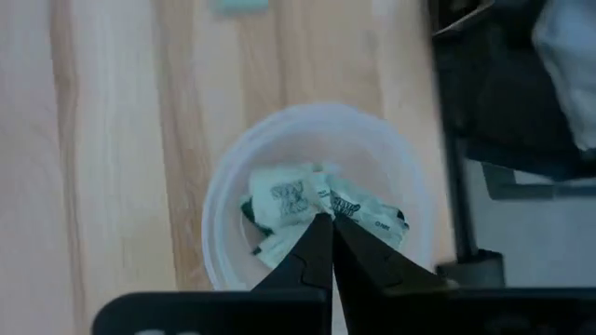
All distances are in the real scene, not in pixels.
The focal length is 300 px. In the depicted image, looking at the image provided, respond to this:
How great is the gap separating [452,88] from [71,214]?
24.7 centimetres

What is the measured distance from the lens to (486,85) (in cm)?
19.3

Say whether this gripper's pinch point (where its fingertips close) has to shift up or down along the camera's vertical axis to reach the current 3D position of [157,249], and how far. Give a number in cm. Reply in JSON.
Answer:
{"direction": "down", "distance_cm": 2.2}

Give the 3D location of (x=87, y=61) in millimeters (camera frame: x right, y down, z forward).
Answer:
(-110, -56, 154)

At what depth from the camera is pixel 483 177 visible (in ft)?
0.736

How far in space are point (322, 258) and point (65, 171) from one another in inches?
5.70

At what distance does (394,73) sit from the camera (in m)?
0.207

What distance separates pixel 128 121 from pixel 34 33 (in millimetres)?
60

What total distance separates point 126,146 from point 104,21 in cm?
6.7

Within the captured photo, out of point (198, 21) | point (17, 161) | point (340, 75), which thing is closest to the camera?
point (17, 161)

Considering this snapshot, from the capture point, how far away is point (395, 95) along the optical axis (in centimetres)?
20.6

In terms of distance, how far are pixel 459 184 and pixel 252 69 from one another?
16.4cm

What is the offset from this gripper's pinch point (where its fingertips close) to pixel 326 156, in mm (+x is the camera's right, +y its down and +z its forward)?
(6, -28, 73)

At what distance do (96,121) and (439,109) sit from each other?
0.215 meters

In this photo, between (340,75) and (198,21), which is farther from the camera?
(340,75)

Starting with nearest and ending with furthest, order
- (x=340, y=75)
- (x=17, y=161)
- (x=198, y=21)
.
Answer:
(x=17, y=161) < (x=198, y=21) < (x=340, y=75)

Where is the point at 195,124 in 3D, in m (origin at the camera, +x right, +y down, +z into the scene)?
(-0.058, -0.026, 0.167)

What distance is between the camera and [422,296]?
0.042 metres

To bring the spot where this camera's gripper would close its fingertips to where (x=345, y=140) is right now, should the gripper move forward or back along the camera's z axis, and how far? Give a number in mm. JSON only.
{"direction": "forward", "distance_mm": 77}

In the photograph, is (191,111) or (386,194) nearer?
(191,111)

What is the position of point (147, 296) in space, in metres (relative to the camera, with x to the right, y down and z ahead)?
(-0.018, 0.015, 0.035)

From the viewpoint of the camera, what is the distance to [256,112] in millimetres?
178

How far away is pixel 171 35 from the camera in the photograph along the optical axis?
0.167 meters

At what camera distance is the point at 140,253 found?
15.5 cm

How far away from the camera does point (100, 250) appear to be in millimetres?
150

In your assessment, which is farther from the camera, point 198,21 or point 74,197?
point 198,21

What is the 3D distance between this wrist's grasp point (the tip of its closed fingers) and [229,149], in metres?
0.085
